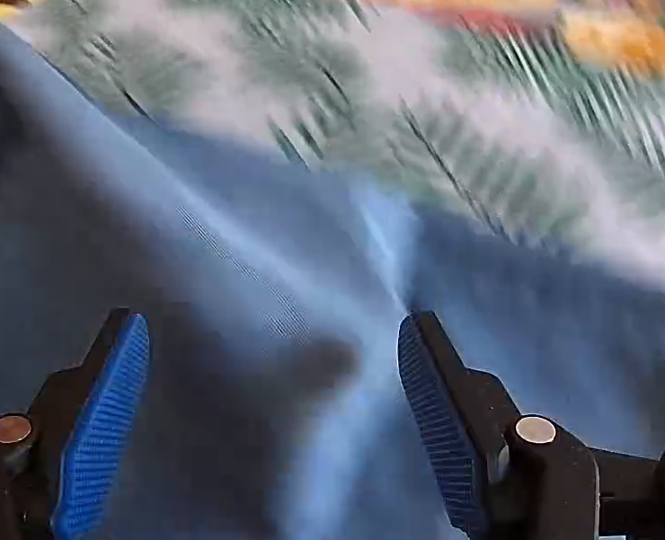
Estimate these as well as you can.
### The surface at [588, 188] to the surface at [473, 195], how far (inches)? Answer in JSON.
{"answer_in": 2.2}

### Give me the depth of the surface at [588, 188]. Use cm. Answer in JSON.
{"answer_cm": 23.3}

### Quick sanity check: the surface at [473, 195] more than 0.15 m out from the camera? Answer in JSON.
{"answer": true}

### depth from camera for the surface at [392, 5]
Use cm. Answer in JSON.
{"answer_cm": 34.1}

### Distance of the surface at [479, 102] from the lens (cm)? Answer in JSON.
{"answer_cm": 27.1}

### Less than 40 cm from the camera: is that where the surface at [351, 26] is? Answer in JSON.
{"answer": true}

